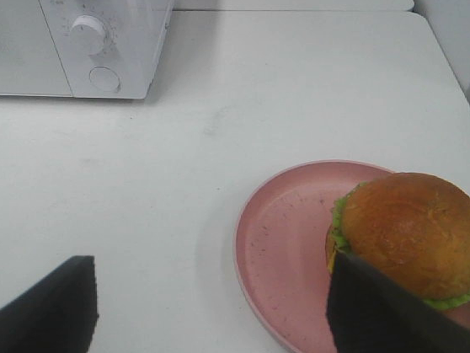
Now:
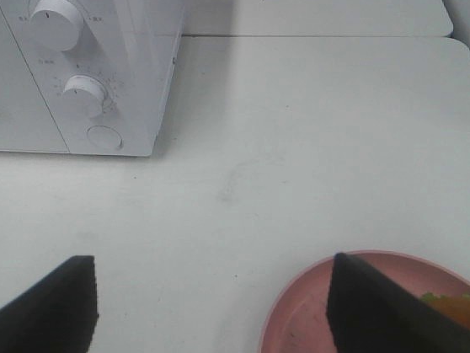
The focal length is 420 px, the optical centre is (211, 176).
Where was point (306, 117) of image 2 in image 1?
[282, 71]
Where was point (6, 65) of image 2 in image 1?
[23, 6]
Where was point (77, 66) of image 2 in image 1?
[84, 6]
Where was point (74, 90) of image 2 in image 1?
[80, 26]
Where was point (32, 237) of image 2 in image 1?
[41, 162]
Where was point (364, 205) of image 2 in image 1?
[329, 136]
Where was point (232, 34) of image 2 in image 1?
[219, 9]
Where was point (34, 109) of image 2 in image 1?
[44, 51]
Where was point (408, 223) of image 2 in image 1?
[366, 149]
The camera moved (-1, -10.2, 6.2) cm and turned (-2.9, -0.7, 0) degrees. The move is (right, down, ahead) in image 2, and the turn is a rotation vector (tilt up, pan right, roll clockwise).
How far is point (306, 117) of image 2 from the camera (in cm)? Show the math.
In image 1: (282, 71)
Lens distortion: small
Without the rotation = (282, 71) rotated by (2.9, 0.7, 0) degrees = (288, 48)
Shift in y = 48 - 117 = -69 px
Pixels from centre = 48 - 176 = -128 px
Depth = (focal length * move down - pixels from centre * move ahead) / shift = (420 * (-10.2) - (-128) * 6.2) / (-69) = (-4284 - (-793.6)) / (-69) = -3490.4 / (-69) = 50.6 cm
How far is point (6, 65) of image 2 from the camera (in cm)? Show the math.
In image 1: (23, 6)
Lens distortion: small
Without the rotation = (23, 6) rotated by (2.9, 0.7, 0) degrees = (25, -18)
Shift in y = -18 - 65 = -83 px
Pixels from centre = -18 - 176 = -194 px
Depth = (focal length * move down - pixels from centre * move ahead) / shift = (420 * (-10.2) - (-194) * 6.2) / (-83) = (-4284 - (-1202.8)) / (-83) = -3081.2 / (-83) = 37.1 cm
